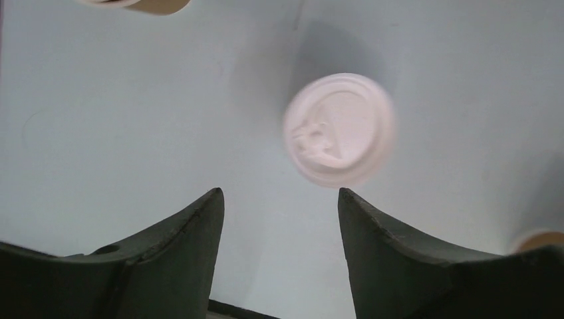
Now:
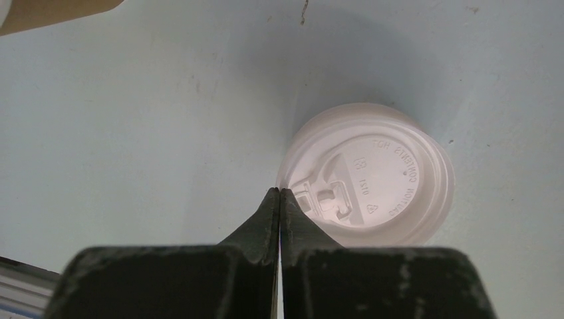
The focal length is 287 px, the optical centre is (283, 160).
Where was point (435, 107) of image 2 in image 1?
[378, 84]
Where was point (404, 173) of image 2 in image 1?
[364, 117]
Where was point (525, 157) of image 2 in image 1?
[437, 118]
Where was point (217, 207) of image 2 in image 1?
[223, 171]
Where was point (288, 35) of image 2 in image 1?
[283, 36]
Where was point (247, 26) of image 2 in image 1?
[257, 30]
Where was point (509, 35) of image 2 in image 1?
[412, 39]
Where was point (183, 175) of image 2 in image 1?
[199, 142]
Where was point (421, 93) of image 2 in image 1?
[368, 74]
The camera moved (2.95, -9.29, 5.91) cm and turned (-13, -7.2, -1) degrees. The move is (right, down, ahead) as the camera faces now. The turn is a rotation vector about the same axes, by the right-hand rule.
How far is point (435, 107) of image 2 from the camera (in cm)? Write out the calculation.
In image 1: (378, 84)
Lens distortion: small
With the camera's turn undone = (378, 84) rotated by (13, 7.2, 1) degrees = (434, 4)
Parallax in y = 4 - 107 = -103 px
Pixels from centre = 4 - 160 = -156 px
Depth = (focal length * move down - pixels from centre * move ahead) / parallax = (287 * (-9.29) - (-156) * 5.91) / (-103) = (-2666.23 - (-921.96)) / (-103) = -1744.27 / (-103) = 16.9 cm
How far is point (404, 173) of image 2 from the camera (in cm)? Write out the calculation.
In image 1: (364, 117)
Lens distortion: small
With the camera's turn undone = (364, 117) rotated by (13, 7.2, 1) degrees = (413, 45)
Parallax in y = 45 - 173 = -128 px
Pixels from centre = 45 - 160 = -115 px
Depth = (focal length * move down - pixels from centre * move ahead) / parallax = (287 * (-9.29) - (-115) * 5.91) / (-128) = (-2666.23 - (-679.65)) / (-128) = -1986.58 / (-128) = 15.5 cm
